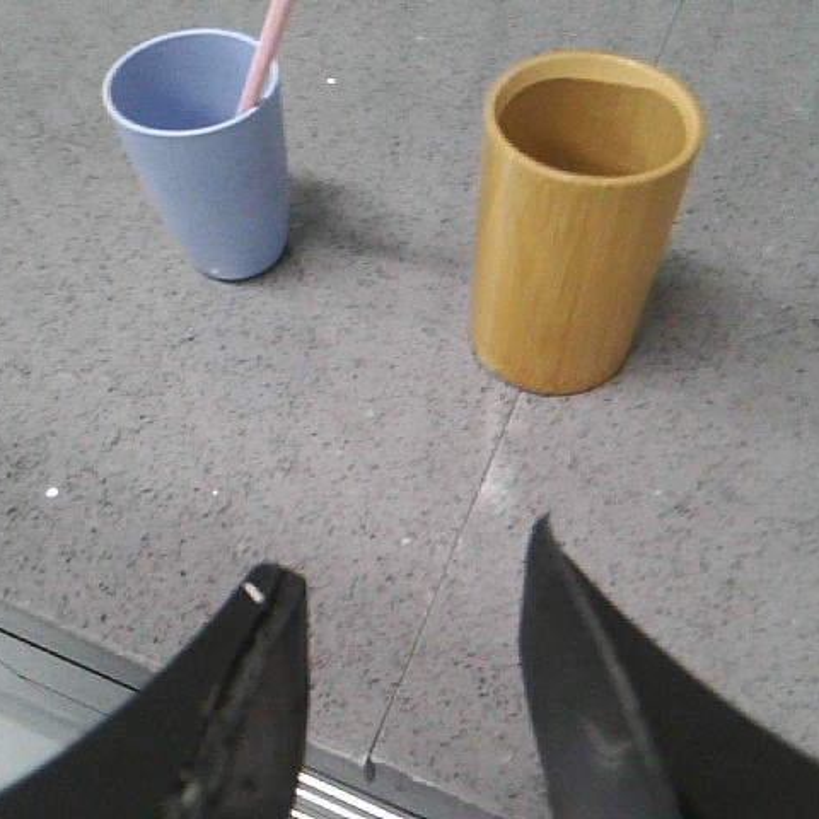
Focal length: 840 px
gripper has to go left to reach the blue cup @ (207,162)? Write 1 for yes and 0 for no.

1

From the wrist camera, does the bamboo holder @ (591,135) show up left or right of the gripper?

right

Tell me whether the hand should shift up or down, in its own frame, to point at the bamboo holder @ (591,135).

up

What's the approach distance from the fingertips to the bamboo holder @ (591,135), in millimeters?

280

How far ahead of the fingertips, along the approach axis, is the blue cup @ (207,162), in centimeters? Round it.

29

